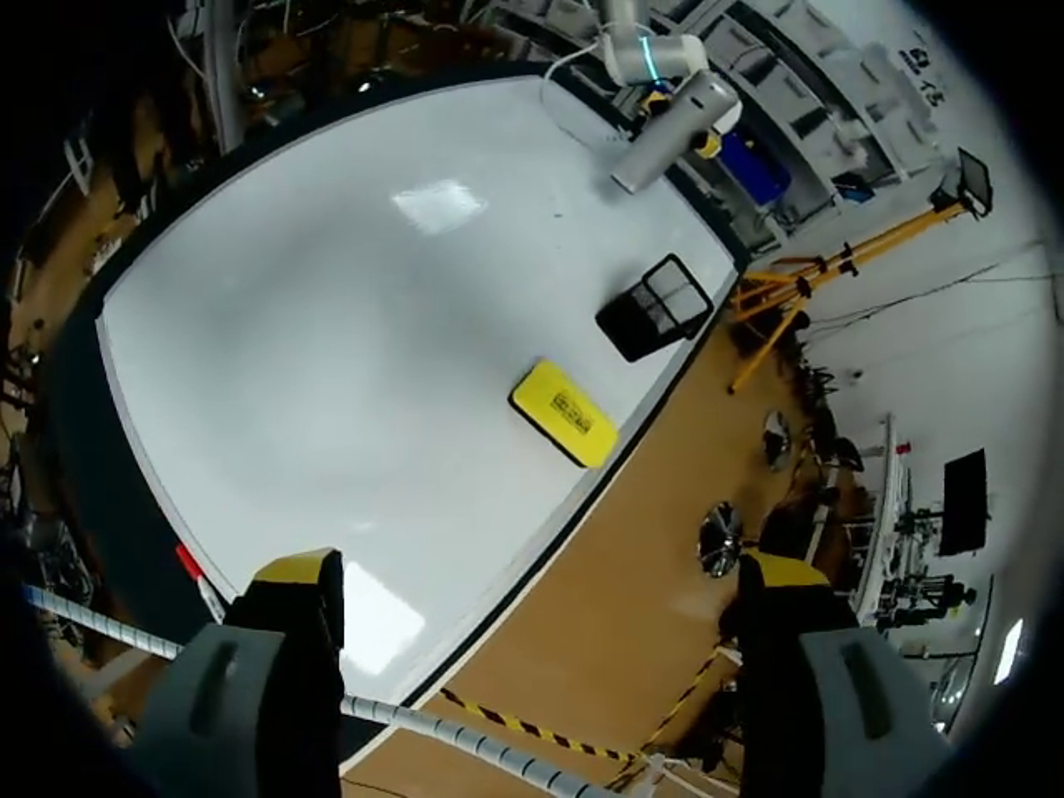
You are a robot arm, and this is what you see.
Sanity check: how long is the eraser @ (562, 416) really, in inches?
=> It measures roughly 4.5 inches.
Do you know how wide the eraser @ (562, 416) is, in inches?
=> Close to 2.2 inches.
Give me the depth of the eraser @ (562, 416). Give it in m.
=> Roughly 0.327 meters.
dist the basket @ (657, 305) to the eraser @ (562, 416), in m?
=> Approximately 0.143 meters.
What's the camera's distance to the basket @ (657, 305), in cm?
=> Looks like 32.0 centimeters.
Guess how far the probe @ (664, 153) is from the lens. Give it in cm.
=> 29.3 centimeters from the camera.
